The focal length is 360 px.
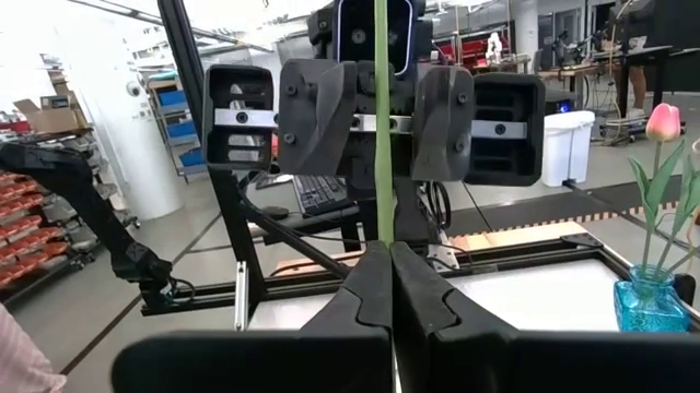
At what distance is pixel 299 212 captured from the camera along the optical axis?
1.048m

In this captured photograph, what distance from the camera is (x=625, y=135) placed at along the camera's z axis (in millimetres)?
3943

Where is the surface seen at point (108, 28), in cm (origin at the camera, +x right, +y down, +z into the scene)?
(-246.9, -171.5, 353.1)

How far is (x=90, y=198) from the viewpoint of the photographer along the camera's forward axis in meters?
0.670

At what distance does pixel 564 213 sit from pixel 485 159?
2971 mm

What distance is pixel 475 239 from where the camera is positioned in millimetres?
871

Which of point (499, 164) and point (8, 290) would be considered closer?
point (499, 164)

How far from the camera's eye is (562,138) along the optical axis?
311.7cm

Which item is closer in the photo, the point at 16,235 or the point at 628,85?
the point at 16,235

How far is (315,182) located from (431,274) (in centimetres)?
117.4

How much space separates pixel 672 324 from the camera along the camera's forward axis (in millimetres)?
443

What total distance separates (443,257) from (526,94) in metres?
0.623

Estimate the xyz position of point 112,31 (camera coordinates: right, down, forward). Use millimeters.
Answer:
(-2449, -1702, 3550)

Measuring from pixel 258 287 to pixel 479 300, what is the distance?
454 millimetres

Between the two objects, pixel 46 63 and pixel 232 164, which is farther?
pixel 46 63

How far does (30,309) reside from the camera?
8.523 ft

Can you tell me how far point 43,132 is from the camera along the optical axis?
307.0 cm

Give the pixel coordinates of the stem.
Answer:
[382, 109]
